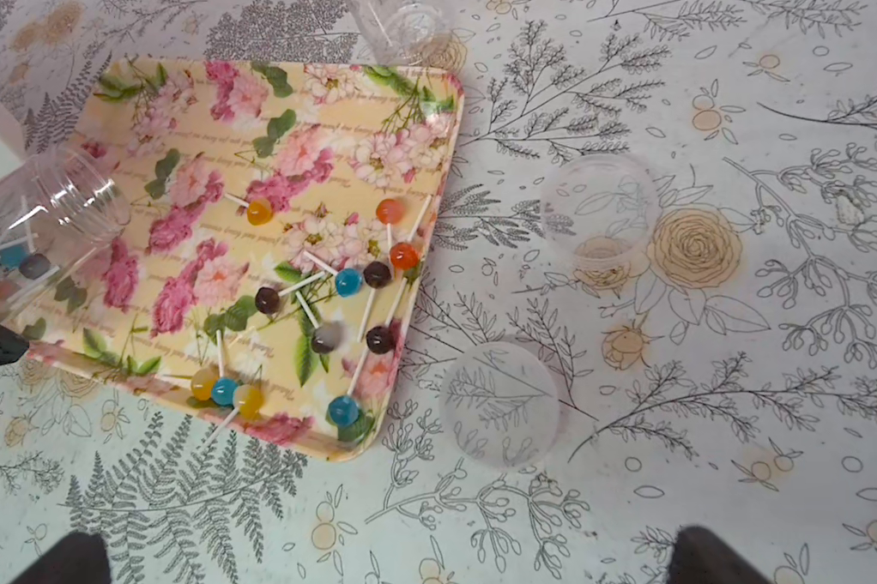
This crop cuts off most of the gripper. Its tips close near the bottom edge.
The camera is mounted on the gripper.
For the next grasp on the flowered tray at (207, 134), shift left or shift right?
left
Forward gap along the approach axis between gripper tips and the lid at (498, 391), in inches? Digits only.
6.3
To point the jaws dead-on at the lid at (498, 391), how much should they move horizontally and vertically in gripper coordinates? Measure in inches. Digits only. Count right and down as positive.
(2.1, 3.9)
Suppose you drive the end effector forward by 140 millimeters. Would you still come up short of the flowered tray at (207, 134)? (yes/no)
yes
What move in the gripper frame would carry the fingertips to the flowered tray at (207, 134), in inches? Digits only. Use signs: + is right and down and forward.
(-5.0, 1.2, 13.0)
